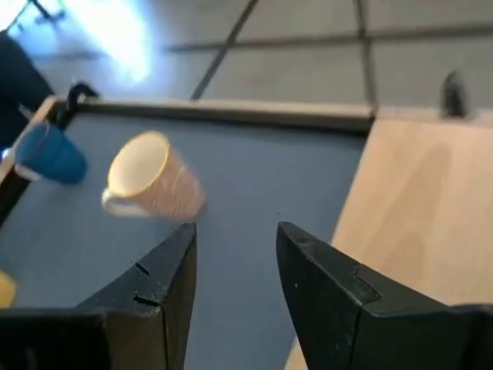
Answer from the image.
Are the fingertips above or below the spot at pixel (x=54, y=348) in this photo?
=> above
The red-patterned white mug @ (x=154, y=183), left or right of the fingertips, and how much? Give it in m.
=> left 0.070 metres
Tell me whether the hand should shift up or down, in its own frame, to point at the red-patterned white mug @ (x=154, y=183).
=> down
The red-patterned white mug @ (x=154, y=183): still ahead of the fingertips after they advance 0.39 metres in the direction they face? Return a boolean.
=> false
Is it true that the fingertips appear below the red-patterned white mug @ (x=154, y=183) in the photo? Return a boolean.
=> true
